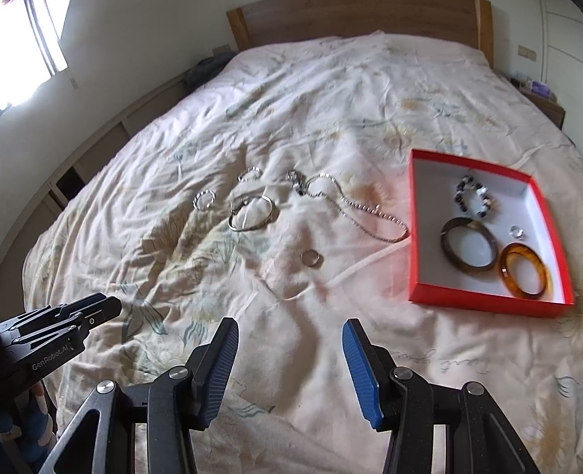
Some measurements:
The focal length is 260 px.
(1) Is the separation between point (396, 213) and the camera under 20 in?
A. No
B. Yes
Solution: B
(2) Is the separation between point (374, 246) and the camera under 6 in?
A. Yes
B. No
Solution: B
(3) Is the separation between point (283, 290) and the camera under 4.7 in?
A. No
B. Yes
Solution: A
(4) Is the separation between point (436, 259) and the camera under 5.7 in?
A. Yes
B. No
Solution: B
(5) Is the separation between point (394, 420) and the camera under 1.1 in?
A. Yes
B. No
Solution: B
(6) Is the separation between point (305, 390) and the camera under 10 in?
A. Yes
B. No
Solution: A
